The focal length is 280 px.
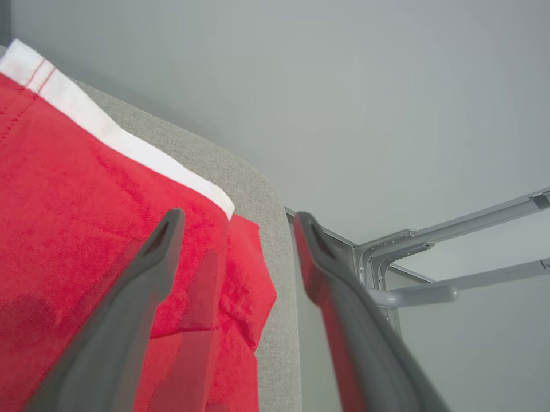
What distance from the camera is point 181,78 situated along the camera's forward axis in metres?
0.47

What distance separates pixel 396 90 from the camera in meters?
0.47

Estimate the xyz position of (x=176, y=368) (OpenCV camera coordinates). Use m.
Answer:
(-0.051, 0.085, 0.142)

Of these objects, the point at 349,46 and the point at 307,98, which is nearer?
the point at 349,46

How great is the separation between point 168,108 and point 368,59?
1.186 feet

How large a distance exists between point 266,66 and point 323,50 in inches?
3.57

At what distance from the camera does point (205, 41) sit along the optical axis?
0.42 m

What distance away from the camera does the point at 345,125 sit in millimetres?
558

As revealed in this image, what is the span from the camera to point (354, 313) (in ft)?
0.22

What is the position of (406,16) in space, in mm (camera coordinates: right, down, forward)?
(181, -263, 401)

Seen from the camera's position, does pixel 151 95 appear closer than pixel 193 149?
No

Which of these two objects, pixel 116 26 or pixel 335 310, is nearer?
pixel 335 310

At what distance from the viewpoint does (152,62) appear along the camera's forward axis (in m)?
0.44

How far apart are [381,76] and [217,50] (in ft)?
0.89

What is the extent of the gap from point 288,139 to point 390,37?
0.24 meters

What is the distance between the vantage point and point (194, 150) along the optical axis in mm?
250

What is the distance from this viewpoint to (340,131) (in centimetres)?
56.9

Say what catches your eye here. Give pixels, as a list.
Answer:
- garment (7, 217)
